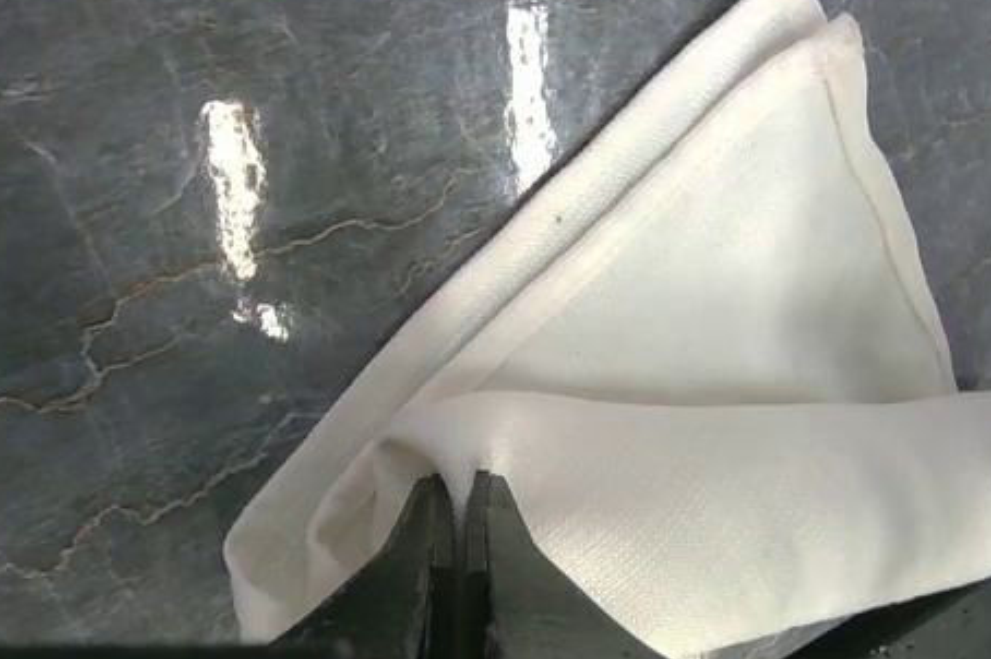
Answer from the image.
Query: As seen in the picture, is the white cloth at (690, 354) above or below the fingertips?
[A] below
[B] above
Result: B
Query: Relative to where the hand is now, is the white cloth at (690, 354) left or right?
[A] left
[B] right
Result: B
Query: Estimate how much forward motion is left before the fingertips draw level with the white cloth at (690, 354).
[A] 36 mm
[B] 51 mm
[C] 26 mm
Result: B
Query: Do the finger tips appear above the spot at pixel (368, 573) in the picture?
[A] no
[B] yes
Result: B
